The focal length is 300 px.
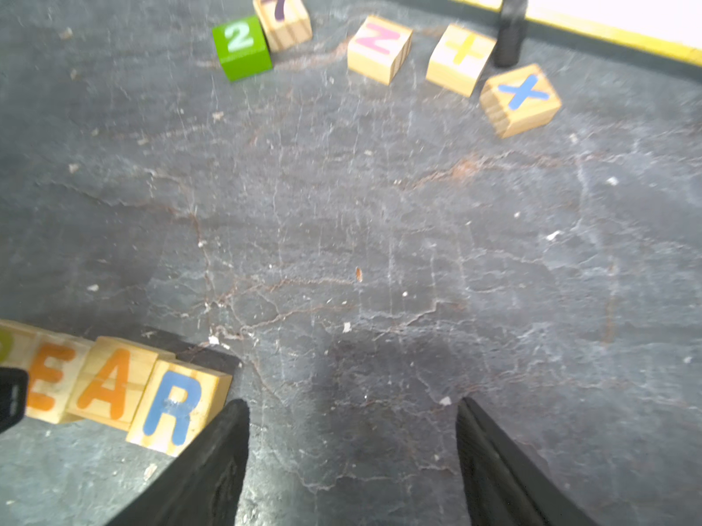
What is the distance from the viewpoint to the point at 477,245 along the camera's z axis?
0.494 ft

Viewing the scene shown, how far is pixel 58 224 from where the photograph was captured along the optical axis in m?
0.166

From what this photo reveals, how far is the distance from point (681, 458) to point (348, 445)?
13.7cm

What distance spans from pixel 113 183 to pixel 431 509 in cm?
22.4

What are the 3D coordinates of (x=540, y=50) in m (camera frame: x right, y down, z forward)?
(0.120, -0.126, 0.182)

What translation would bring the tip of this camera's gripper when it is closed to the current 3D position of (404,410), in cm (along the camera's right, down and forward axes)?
(2.3, 1.2, 3.5)

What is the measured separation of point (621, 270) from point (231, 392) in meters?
0.195

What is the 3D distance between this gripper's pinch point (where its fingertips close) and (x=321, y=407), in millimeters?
42

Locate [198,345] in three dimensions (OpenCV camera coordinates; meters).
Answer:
(-0.074, 0.037, 0.144)

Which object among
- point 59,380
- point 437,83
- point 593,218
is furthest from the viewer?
point 437,83

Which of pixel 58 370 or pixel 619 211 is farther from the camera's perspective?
pixel 619 211

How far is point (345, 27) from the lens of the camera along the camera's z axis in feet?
0.645

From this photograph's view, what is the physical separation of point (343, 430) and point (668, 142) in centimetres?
22.5

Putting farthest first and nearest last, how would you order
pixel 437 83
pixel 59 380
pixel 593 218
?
1. pixel 437 83
2. pixel 593 218
3. pixel 59 380

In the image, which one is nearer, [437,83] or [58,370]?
[58,370]

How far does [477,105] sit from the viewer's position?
17.4 cm

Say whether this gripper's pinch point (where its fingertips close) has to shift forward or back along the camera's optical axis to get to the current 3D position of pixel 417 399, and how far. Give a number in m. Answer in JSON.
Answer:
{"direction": "forward", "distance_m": 0.036}

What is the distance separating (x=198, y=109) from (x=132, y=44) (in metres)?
0.079

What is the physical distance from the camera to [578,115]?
0.168 m

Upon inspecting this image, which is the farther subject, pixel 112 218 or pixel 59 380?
pixel 112 218

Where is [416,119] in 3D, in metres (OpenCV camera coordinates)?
(0.039, -0.080, 0.174)

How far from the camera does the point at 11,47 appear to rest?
0.682 ft

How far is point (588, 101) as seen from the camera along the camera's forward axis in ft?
0.559

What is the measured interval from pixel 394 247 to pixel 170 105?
6.50 inches

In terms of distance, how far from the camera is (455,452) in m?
0.126

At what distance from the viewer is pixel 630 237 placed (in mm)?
148

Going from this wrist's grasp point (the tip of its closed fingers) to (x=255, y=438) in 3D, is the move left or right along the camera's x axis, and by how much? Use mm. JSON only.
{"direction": "left", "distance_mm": 43}
